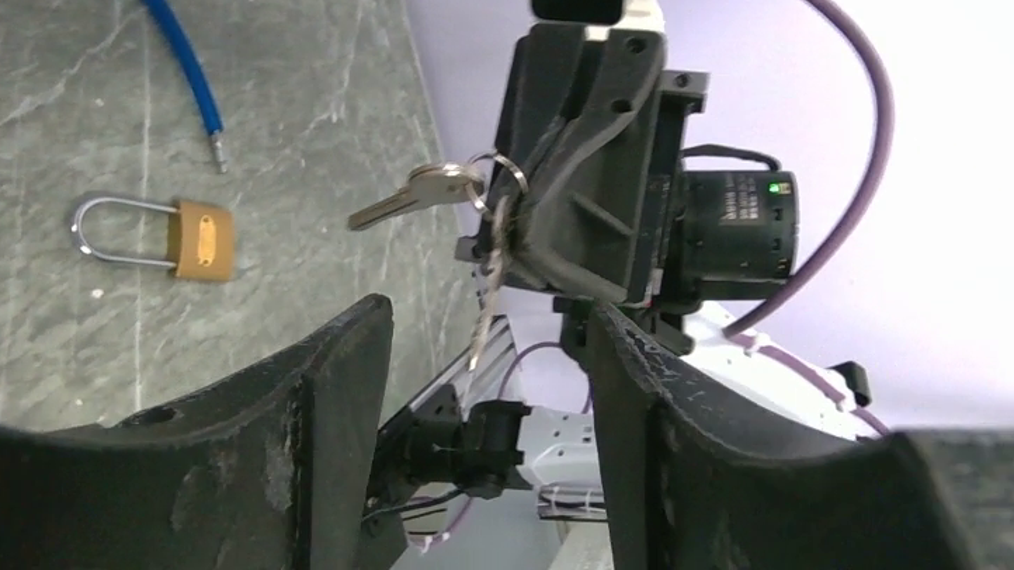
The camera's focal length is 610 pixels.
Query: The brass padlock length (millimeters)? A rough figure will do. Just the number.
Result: 109
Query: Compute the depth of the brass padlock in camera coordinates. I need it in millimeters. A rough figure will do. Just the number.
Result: 447
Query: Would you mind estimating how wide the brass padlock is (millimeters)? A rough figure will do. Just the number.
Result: 45
